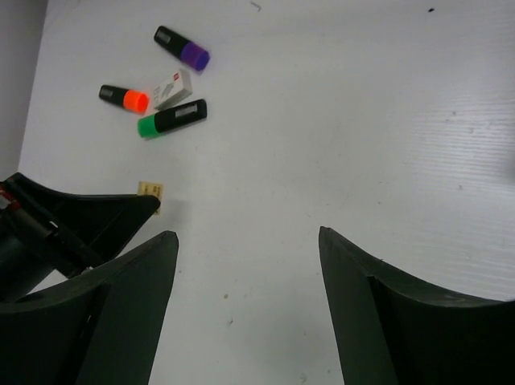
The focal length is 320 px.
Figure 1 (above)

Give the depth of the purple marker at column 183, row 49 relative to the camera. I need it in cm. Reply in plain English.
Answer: The purple marker at column 183, row 49 appears at a camera distance of 38.4 cm.
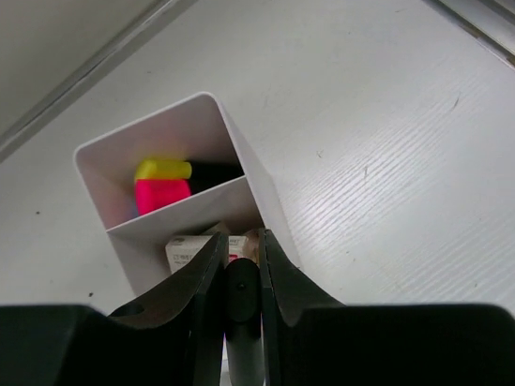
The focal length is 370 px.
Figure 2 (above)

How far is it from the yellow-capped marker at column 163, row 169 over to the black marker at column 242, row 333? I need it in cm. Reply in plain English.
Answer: In the real scene, the yellow-capped marker at column 163, row 169 and the black marker at column 242, row 333 are separated by 16.1 cm, point to point.
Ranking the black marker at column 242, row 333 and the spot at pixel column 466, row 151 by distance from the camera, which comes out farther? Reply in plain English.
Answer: Out of the black marker at column 242, row 333 and the spot at pixel column 466, row 151, the one further from the camera is the spot at pixel column 466, row 151.
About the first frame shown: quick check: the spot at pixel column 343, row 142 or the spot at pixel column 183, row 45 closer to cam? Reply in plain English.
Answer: In the comparison between the spot at pixel column 343, row 142 and the spot at pixel column 183, row 45, the closer to the camera is the spot at pixel column 343, row 142.
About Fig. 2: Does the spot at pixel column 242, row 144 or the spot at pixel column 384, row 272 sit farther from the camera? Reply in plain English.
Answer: Of the spot at pixel column 242, row 144 and the spot at pixel column 384, row 272, the one farther from the camera is the spot at pixel column 384, row 272.
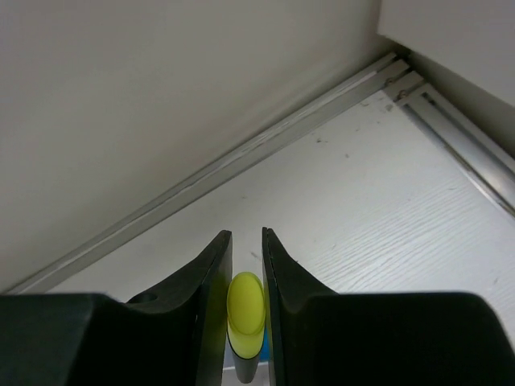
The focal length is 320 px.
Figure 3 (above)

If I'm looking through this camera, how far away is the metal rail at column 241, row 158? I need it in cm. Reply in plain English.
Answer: The estimated depth of the metal rail at column 241, row 158 from the camera is 47.2 cm.
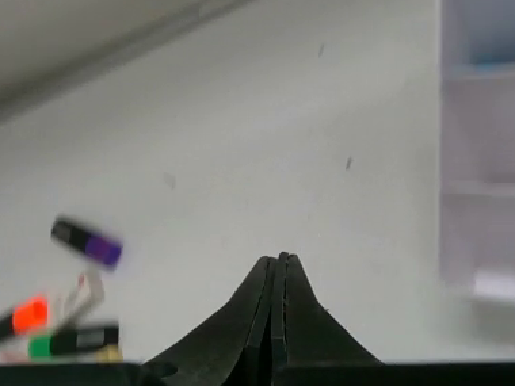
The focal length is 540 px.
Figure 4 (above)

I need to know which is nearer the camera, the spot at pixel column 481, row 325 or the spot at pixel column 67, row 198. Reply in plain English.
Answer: Between the spot at pixel column 481, row 325 and the spot at pixel column 67, row 198, the one that comes first in depth is the spot at pixel column 481, row 325.
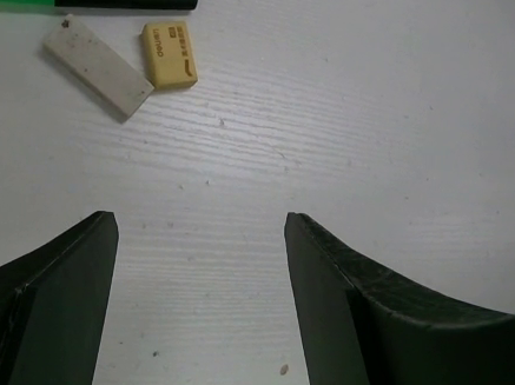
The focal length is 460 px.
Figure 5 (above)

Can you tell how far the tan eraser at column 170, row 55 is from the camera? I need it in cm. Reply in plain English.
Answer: Relative to the camera, the tan eraser at column 170, row 55 sits at a depth of 22.6 cm.
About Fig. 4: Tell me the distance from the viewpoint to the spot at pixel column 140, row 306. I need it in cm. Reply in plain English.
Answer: The distance between the lens and the spot at pixel column 140, row 306 is 47.6 cm.
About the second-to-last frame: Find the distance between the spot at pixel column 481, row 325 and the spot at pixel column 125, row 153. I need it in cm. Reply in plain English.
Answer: The real-world distance between the spot at pixel column 481, row 325 and the spot at pixel column 125, row 153 is approximately 38.3 cm.
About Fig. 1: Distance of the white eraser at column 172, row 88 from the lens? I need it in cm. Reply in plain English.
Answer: The picture puts the white eraser at column 172, row 88 at a depth of 38.8 cm.
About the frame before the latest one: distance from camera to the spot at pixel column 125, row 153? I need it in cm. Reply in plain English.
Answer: From where the picture was taken, the spot at pixel column 125, row 153 is about 55.6 cm away.
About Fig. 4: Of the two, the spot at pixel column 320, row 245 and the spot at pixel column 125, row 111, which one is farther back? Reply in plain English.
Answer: Looking at the spot at pixel column 320, row 245 and the spot at pixel column 125, row 111, the one further back is the spot at pixel column 125, row 111.
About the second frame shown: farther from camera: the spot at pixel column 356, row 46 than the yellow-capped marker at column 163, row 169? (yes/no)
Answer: yes
